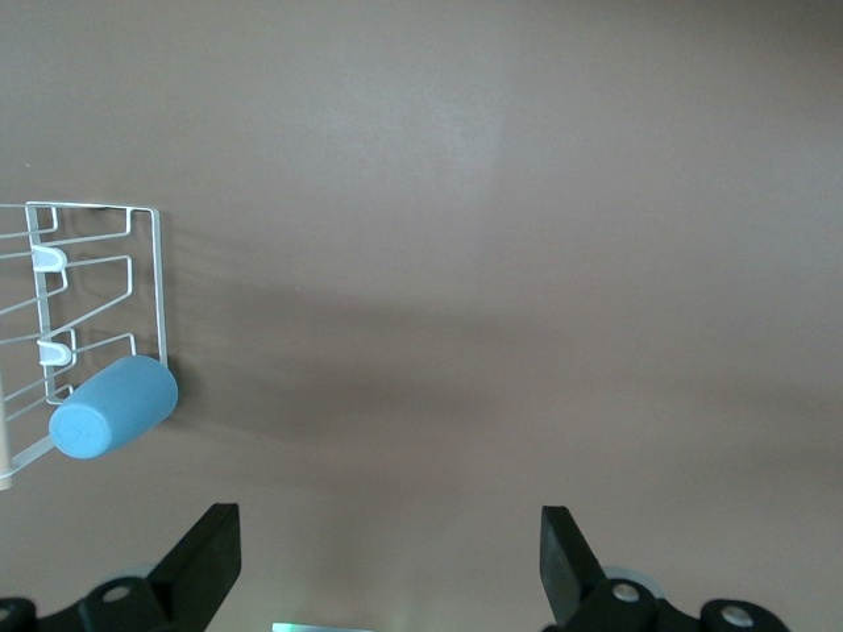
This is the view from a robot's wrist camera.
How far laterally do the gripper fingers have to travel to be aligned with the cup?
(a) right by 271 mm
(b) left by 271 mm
(b) left by 271 mm
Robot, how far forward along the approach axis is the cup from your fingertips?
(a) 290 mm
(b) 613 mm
(a) 290 mm
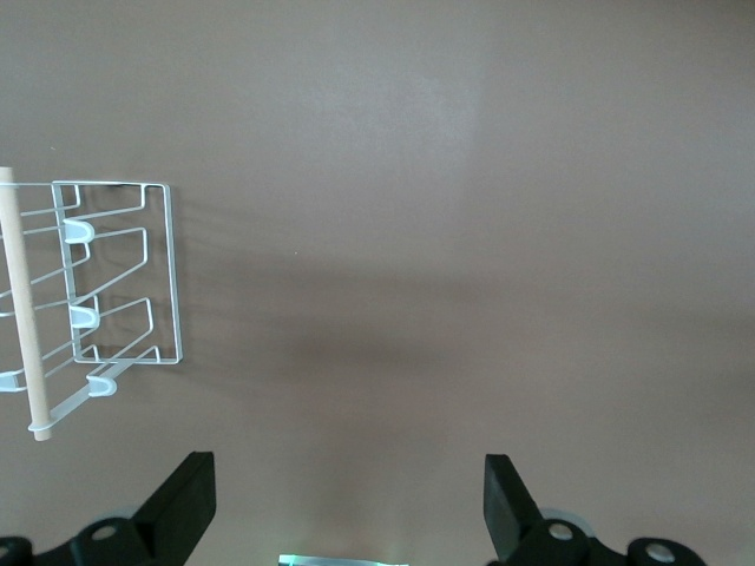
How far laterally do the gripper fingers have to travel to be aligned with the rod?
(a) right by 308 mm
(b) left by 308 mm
(b) left by 308 mm
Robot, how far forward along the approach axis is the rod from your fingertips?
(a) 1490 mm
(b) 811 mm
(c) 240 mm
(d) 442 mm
(c) 240 mm
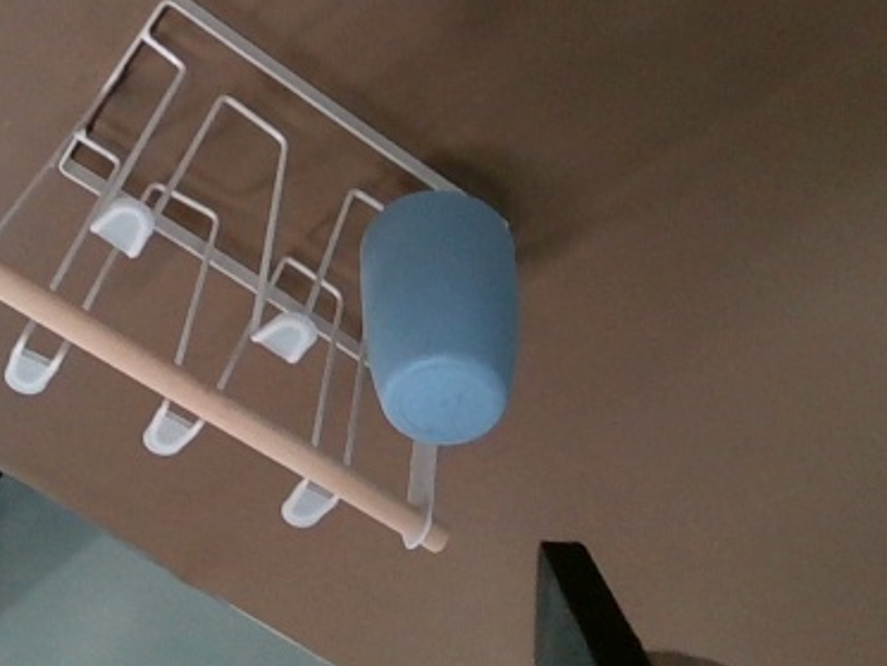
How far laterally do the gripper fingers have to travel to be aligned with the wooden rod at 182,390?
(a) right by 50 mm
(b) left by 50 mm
(b) left by 50 mm
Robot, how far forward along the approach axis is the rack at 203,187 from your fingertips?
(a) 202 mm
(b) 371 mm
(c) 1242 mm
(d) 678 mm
(b) 371 mm
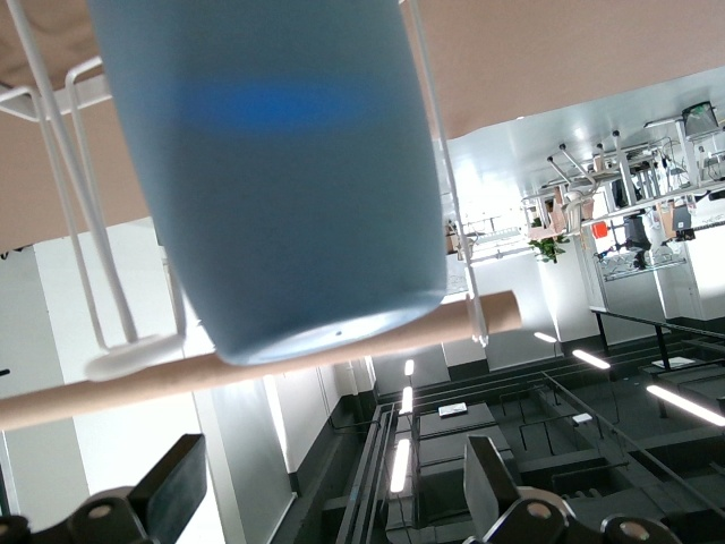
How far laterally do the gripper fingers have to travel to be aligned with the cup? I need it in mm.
left by 9 mm
